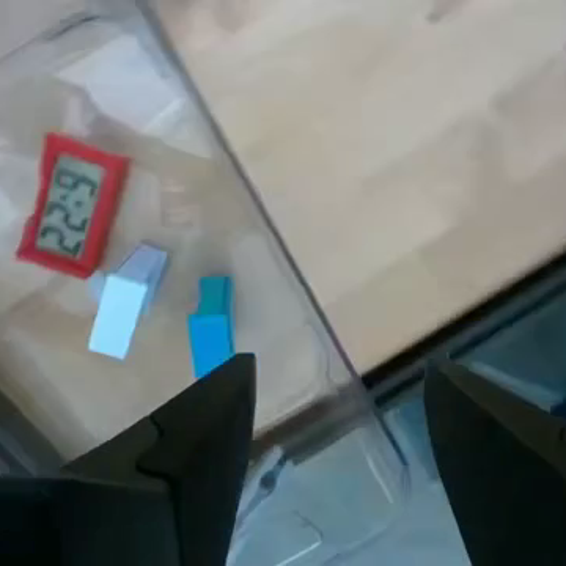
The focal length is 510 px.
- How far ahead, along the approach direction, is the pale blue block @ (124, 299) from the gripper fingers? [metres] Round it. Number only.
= 0.10
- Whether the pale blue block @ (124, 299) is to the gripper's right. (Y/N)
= N
